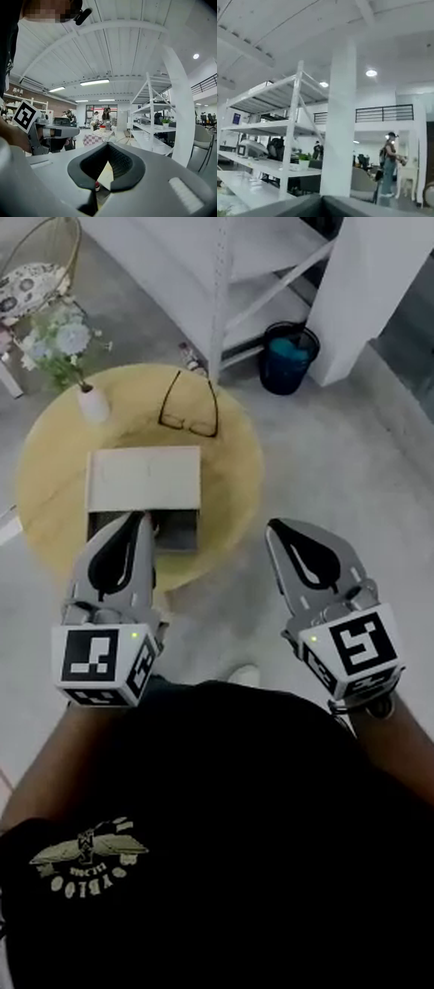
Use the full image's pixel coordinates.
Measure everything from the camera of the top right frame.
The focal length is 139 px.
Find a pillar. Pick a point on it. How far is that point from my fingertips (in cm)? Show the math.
Where the fingertips would meet: at (330, 190), depth ≈ 11.0 cm
Pillar: at (341, 122), depth ≈ 138.8 cm
Ahead = object depth - fingertip depth = 138.8 - 11.0 = 127.8 cm
Right of the fingertips ≈ 20.6 cm
Down from the fingertips ≈ -10.2 cm
Straight-line distance = sqrt(ahead^2 + right^2 + down^2) = sqrt(127.8^2 + 20.6^2 + (-10.2)^2) = 129.9 cm
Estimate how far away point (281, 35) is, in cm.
195.2
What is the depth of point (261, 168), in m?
1.224
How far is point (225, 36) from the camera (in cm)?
175.5
